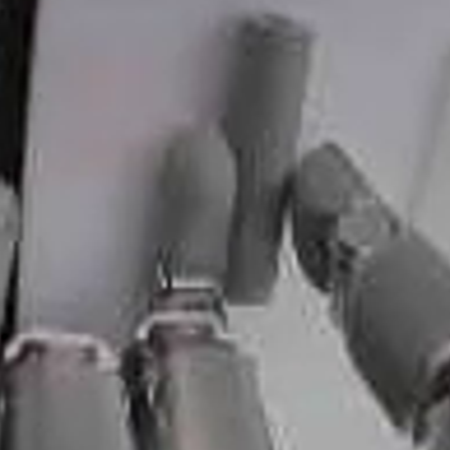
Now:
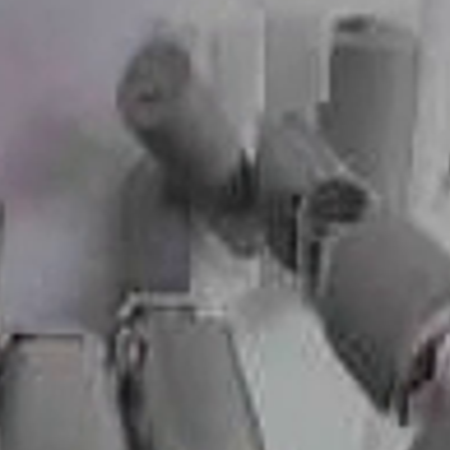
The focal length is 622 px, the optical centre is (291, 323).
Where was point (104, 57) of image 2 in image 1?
[424, 41]
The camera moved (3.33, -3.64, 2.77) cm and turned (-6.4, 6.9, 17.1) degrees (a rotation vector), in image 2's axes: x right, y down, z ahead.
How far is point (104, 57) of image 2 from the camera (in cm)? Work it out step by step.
Match in image 1: (424, 41)
Lens distortion: too large to triangulate
Depth ≈ 11.9 cm
